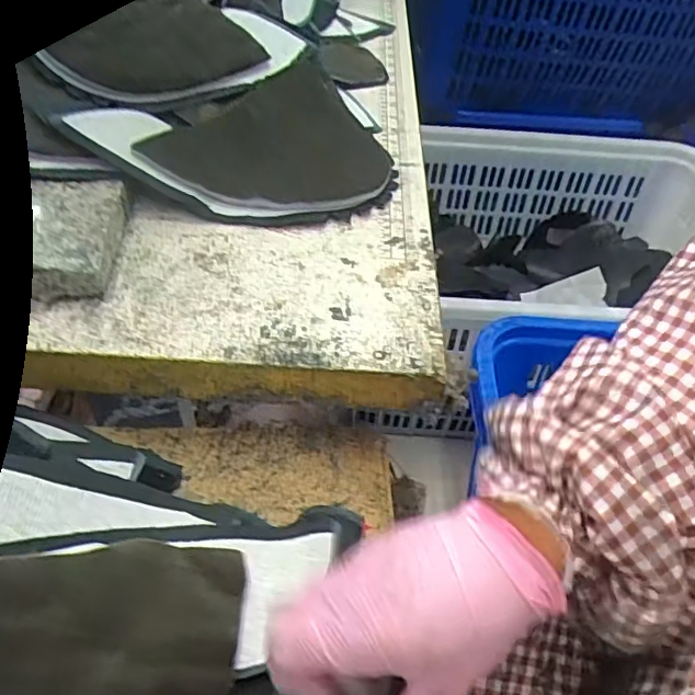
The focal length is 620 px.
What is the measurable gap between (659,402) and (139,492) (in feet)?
0.842

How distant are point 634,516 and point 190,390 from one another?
25.5cm

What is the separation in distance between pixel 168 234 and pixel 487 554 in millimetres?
316

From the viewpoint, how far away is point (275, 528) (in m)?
0.354

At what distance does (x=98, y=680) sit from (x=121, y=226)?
0.957ft

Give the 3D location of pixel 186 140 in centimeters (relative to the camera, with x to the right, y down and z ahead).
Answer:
(-13.2, -17.0, 51.2)

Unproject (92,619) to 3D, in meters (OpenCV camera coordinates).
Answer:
(-0.110, 0.117, 0.269)

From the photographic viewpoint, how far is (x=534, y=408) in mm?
292

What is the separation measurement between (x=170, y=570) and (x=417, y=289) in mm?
233

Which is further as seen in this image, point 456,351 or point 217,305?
point 456,351

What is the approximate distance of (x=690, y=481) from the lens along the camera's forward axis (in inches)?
9.86

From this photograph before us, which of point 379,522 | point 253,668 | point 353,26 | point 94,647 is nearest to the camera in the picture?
point 94,647

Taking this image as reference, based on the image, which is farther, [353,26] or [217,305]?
[353,26]

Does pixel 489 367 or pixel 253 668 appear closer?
pixel 253 668

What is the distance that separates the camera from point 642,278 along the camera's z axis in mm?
1187

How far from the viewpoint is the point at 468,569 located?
261 millimetres

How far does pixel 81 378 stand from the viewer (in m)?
0.379

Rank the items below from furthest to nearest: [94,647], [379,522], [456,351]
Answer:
[456,351] → [379,522] → [94,647]

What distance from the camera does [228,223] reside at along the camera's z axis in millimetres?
466

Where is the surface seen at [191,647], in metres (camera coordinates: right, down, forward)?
(-0.070, 0.135, 0.281)

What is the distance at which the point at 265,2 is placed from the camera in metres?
0.652

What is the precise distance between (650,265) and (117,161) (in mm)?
1072

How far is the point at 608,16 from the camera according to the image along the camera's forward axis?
1.283 m
